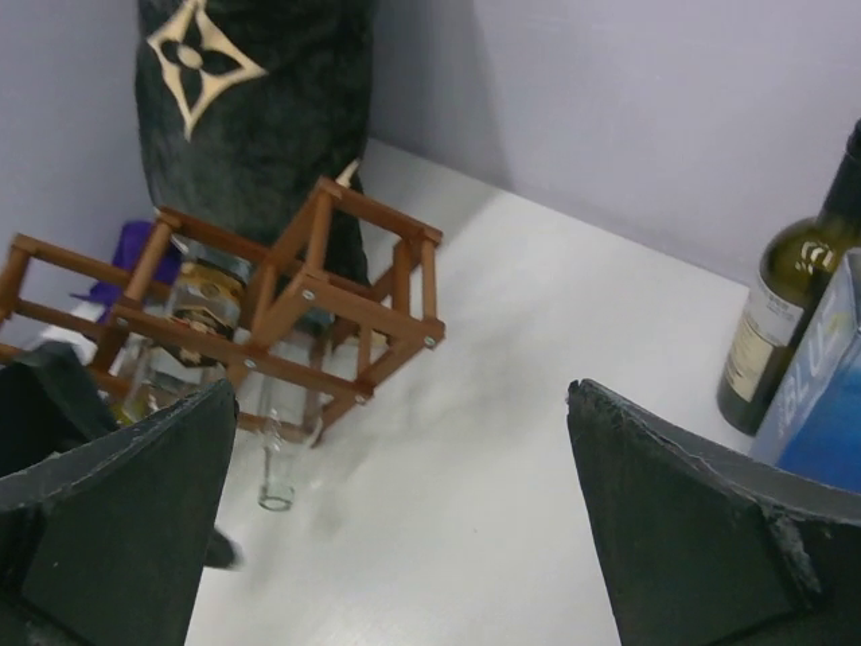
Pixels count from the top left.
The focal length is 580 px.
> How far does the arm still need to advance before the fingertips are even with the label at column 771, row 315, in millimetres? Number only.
185
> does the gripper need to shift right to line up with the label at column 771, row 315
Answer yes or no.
yes
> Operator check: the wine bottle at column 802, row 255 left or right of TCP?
right
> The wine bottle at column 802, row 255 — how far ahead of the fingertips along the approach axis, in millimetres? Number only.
199
